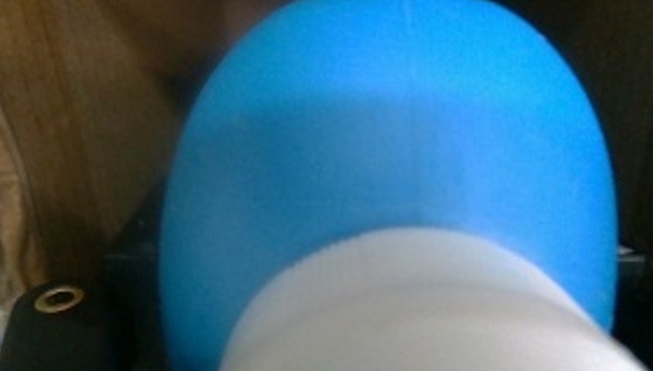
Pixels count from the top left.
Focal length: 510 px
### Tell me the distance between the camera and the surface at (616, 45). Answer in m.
0.091

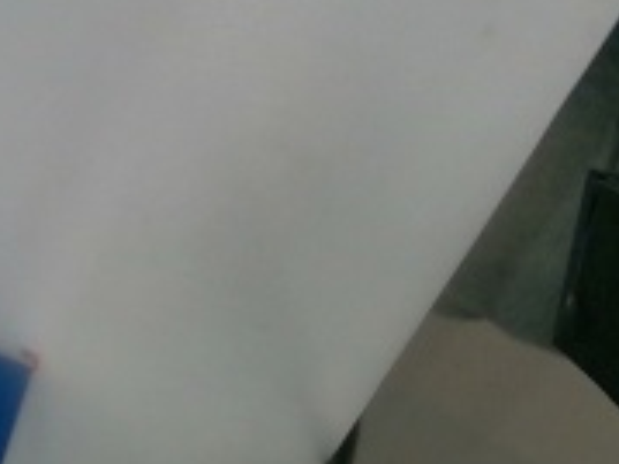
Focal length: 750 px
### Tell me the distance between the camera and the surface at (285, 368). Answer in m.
0.337

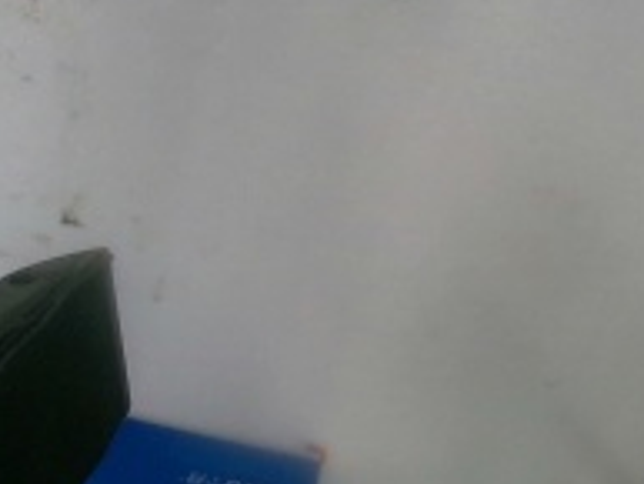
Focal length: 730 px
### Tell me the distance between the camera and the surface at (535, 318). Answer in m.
0.275

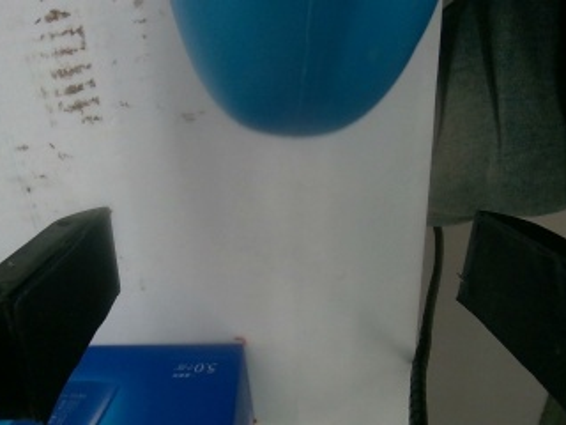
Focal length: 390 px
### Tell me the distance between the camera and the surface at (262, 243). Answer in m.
0.291

